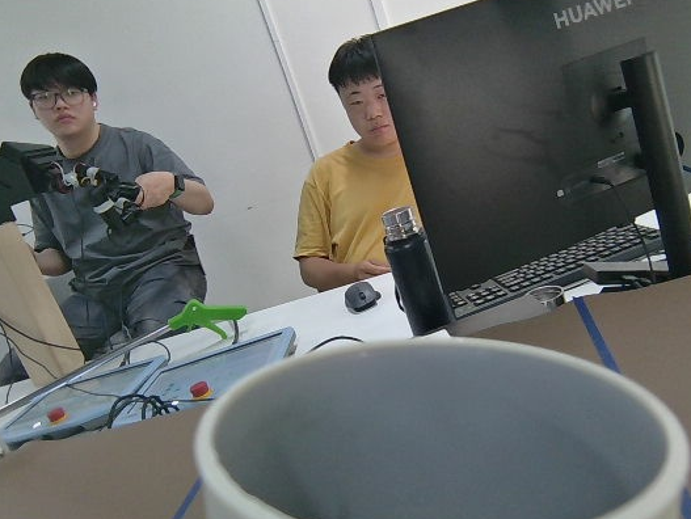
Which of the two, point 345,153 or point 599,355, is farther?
point 345,153

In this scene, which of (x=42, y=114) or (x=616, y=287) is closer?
(x=616, y=287)

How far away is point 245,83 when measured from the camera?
2544 millimetres

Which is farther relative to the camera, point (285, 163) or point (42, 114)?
point (285, 163)

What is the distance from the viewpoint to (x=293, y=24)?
2454mm

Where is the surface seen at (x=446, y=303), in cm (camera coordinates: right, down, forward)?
(14.8, 6.5, 88.3)

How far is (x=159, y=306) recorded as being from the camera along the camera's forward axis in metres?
1.730

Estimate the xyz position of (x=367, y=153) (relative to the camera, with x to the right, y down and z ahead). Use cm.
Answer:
(6.2, -29.2, 168.1)

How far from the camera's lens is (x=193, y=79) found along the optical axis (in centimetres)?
256.7

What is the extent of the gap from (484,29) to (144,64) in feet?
7.238

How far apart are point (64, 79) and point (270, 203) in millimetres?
1047

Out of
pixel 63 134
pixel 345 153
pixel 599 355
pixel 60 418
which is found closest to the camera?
pixel 599 355

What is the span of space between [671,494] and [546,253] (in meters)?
0.696

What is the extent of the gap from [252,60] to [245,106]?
18.5cm

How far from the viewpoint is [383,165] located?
5.425 ft

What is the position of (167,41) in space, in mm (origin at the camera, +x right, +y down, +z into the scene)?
(-726, -892, 2535)

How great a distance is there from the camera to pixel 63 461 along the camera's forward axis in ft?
2.486

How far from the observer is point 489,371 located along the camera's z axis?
131 mm

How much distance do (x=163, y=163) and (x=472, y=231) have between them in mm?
1423

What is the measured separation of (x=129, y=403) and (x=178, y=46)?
1.856 m

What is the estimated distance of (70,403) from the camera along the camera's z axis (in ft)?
3.983

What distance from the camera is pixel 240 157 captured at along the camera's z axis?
8.647 feet

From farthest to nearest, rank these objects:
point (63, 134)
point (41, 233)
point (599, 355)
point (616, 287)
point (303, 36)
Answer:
point (303, 36) > point (41, 233) > point (63, 134) > point (616, 287) > point (599, 355)
